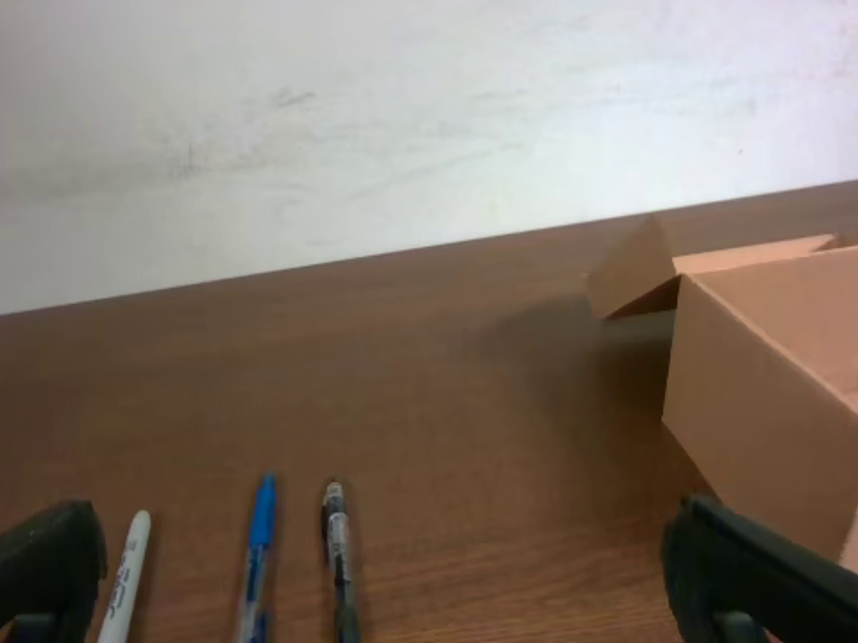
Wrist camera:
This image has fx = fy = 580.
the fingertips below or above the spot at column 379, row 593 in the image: Above.
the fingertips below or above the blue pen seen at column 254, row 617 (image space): Above.
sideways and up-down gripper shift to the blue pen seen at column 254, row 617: Left: 6.4 cm / down: 16.9 cm.
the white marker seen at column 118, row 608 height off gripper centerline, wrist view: Down: 17.3 cm.
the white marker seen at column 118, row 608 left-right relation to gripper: Left.
